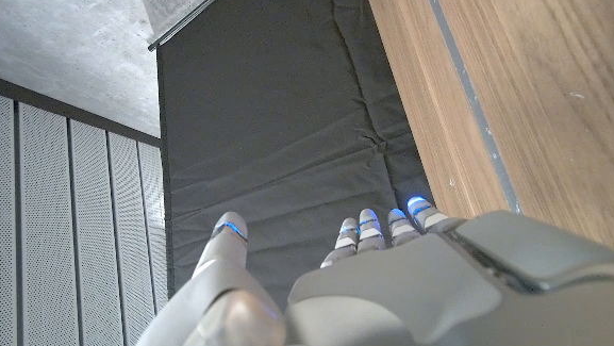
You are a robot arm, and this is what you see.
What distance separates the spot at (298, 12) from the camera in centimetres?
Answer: 79.5
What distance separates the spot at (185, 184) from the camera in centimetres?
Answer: 84.6
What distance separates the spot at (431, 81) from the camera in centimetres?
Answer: 34.4
